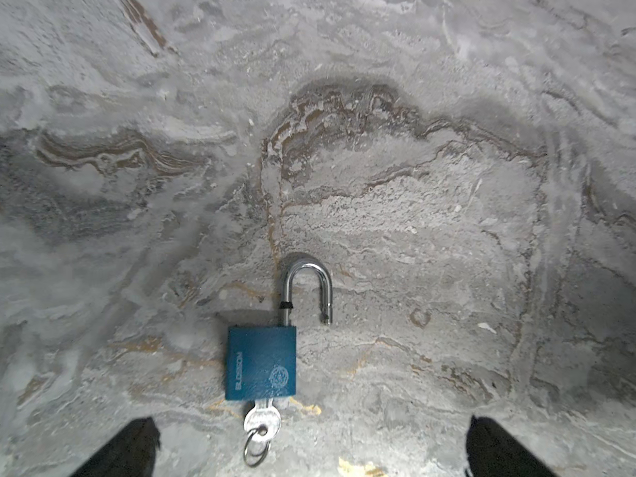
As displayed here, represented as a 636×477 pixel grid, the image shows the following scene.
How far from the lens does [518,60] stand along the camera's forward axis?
0.28 metres

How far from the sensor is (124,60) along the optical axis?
0.661 feet

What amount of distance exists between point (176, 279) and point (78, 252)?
50 mm

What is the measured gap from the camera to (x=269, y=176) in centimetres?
21.3

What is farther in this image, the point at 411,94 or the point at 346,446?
the point at 411,94

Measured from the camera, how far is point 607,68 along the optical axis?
1.025 feet

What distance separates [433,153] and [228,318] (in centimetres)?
17.3

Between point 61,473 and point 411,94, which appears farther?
point 411,94

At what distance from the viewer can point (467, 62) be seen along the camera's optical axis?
0.27m

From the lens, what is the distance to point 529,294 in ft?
0.82

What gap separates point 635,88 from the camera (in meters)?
0.32

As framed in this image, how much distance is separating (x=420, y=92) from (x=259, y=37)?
11.7 cm

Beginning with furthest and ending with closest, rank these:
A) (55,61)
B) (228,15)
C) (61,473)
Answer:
(228,15) → (55,61) → (61,473)

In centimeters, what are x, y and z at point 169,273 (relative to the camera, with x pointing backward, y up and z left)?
(-18.8, -1.8, 8.2)

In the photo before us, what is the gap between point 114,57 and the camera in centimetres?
20.0

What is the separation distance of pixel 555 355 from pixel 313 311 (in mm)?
180

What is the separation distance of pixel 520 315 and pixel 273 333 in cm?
17.6

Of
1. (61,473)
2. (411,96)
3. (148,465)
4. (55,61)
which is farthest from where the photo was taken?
(411,96)

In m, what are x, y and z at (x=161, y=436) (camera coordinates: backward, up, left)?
(-0.174, -0.095, 0.080)

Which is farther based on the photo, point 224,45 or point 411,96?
point 411,96

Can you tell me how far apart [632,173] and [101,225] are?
0.40 m

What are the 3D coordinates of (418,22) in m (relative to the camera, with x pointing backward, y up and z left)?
(-0.264, 0.151, -0.075)

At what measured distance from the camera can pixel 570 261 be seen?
0.26 meters
